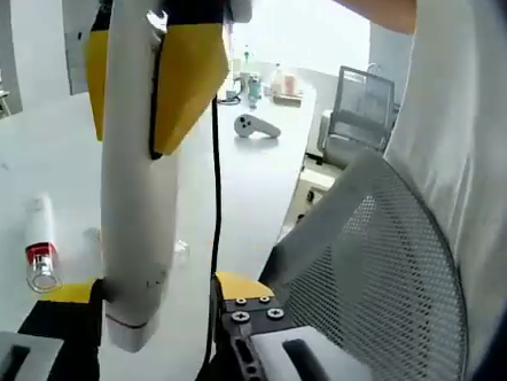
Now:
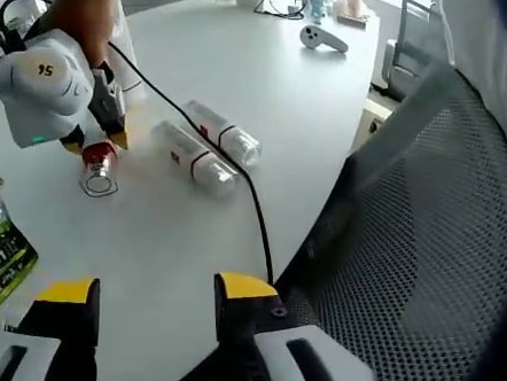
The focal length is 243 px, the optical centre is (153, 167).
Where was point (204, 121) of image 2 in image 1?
hidden
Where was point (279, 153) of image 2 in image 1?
[206, 251]
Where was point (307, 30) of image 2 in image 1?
[241, 119]
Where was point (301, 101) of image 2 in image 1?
[230, 195]
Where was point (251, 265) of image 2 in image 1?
[182, 355]
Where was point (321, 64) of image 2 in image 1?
[254, 151]
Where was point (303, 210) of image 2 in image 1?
hidden
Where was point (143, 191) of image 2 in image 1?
hidden
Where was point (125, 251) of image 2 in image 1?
hidden
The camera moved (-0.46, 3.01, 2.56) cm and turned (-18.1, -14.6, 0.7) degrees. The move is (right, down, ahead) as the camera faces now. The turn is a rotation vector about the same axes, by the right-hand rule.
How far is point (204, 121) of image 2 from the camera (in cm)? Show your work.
Same point in image 1: hidden, so can't triangulate
Depth by eye ≈ 28.2 cm
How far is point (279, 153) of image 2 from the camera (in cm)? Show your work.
Same point in image 1: (206, 251)
Lens distortion: too large to triangulate
Depth by eye ≈ 25.6 cm
